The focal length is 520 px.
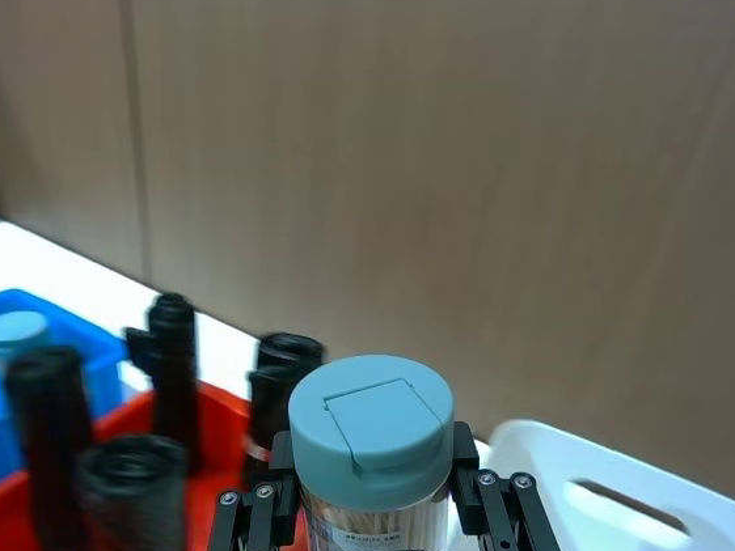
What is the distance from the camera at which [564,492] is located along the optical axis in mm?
372

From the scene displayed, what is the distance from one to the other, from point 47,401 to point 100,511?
8.8 centimetres

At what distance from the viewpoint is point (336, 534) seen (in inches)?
5.25

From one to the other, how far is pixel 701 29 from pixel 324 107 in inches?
11.30

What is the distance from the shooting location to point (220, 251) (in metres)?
0.601

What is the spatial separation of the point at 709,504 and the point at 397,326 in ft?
0.926

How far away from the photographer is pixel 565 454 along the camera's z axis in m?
0.359

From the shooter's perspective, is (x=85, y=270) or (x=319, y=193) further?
(x=85, y=270)

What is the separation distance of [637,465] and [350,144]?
338 mm

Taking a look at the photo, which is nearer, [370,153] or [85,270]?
[370,153]

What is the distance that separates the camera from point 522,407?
47.5 cm

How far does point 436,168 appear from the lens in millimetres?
437

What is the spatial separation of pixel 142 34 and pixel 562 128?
44.4cm

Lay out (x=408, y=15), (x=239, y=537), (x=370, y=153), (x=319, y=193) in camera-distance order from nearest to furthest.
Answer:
(x=239, y=537) < (x=408, y=15) < (x=370, y=153) < (x=319, y=193)

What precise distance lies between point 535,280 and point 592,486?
0.529 feet

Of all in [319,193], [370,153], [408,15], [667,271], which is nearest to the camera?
[667,271]

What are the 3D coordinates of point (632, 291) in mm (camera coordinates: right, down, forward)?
(201, 12, 392)

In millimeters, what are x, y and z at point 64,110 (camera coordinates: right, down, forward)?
(-384, -210, 649)

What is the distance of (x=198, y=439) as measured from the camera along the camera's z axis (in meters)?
0.414

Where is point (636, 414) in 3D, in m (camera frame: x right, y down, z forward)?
(0.221, 0.114, 0.422)

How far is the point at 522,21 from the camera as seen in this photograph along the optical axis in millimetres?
367

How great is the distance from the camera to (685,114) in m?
0.337

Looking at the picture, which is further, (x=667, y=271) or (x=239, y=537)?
(x=667, y=271)
